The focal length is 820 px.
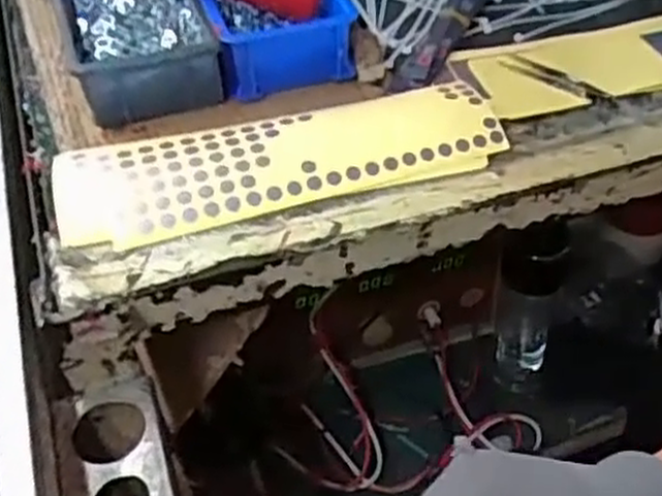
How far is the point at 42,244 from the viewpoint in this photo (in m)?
0.514

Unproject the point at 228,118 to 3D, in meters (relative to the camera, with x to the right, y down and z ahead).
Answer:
(-0.067, -0.089, 0.578)

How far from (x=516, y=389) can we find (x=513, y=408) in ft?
0.073

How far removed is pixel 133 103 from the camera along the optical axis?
1.885 feet

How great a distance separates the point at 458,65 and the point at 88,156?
10.72 inches

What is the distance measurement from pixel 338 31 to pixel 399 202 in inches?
5.66

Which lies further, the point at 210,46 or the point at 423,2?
the point at 423,2

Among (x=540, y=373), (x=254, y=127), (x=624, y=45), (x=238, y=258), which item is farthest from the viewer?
(x=540, y=373)

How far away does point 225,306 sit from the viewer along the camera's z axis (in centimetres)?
51.3

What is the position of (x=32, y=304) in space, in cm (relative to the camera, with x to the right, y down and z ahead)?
(-15.8, 3.0, 48.4)

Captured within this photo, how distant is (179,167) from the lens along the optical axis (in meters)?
0.536

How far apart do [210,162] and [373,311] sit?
1.398ft

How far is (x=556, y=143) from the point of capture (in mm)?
576

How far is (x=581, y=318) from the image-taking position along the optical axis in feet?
3.007

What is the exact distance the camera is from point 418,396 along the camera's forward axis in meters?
0.910

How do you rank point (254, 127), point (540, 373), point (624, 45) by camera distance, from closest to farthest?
1. point (254, 127)
2. point (624, 45)
3. point (540, 373)

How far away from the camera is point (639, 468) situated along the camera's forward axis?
0.294m

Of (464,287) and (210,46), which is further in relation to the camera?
(464,287)

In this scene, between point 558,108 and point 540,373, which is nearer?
point 558,108

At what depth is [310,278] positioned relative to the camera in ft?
1.714

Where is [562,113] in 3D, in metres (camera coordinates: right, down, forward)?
(0.174, -0.101, 0.596)

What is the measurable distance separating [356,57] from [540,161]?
0.168 meters

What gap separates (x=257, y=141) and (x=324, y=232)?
0.083 m
